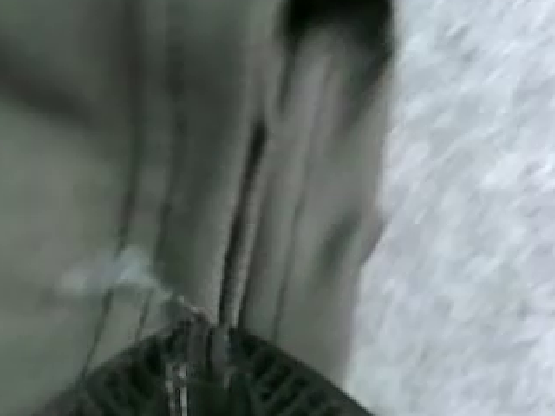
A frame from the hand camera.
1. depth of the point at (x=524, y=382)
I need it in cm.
approximately 16.6 centimetres
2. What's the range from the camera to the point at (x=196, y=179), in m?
approximately 0.133 metres
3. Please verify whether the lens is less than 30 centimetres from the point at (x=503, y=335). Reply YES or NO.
YES
